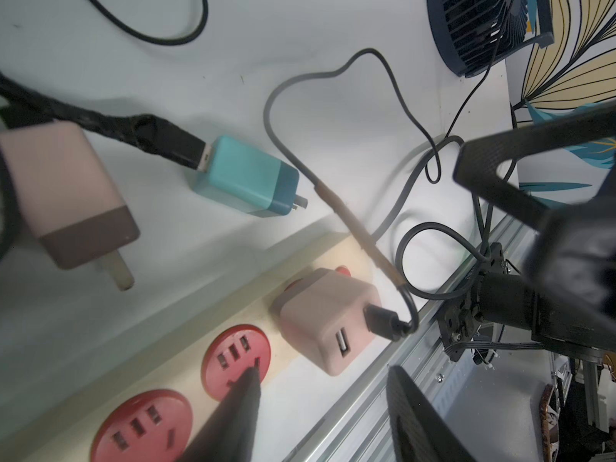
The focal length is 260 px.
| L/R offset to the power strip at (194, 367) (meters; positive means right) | -0.063 |
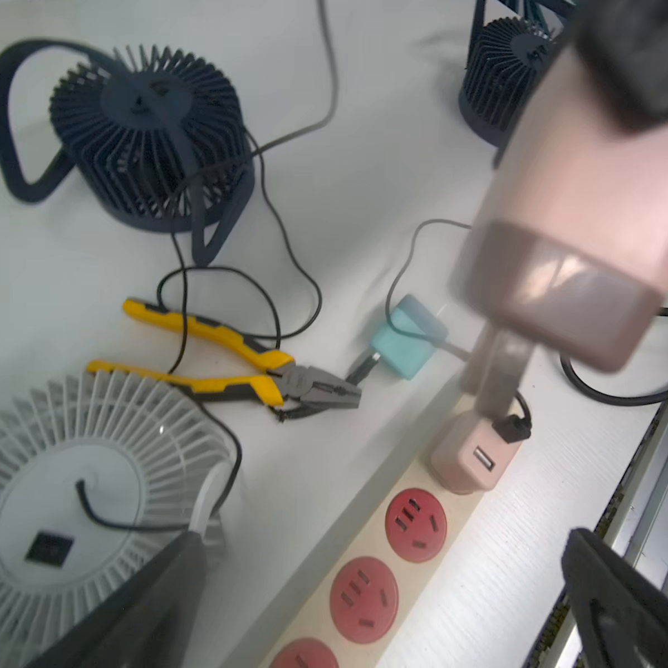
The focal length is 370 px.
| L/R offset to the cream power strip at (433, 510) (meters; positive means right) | +0.031 |
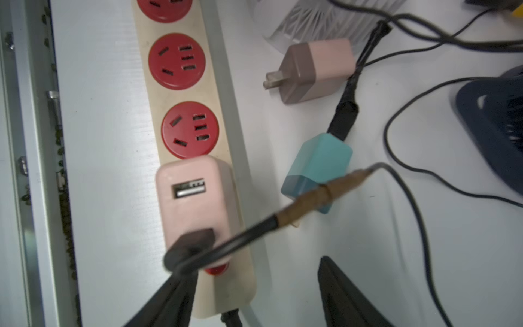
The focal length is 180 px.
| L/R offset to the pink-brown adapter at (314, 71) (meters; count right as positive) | +0.037 |
